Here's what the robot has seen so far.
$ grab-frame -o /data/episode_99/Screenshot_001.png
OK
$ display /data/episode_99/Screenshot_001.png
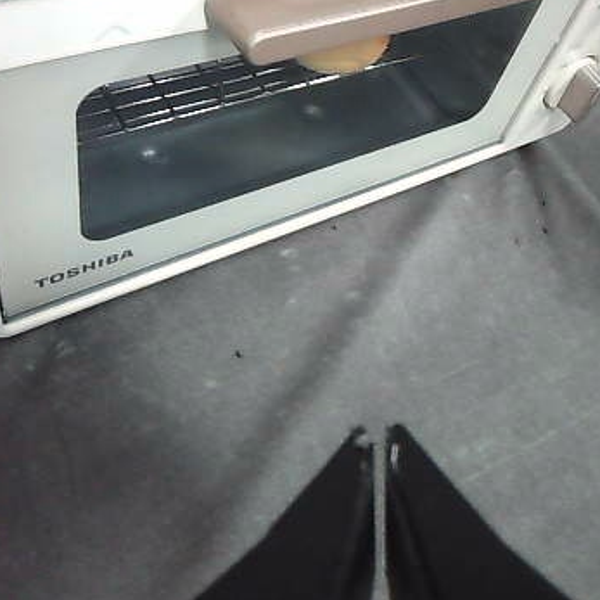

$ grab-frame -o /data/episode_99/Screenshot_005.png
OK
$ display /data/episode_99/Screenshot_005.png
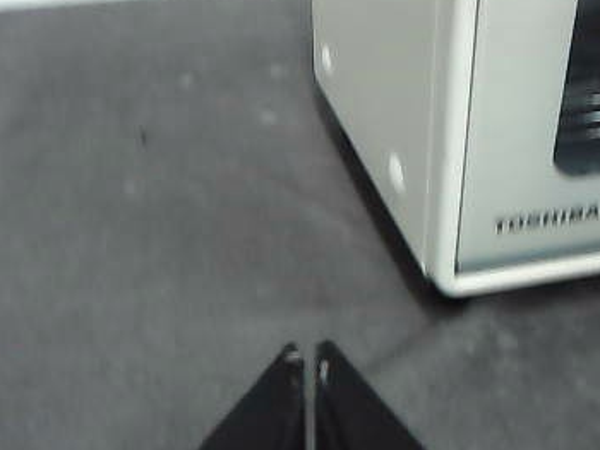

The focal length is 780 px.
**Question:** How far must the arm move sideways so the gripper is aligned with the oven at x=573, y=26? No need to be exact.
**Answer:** Right: 8 cm

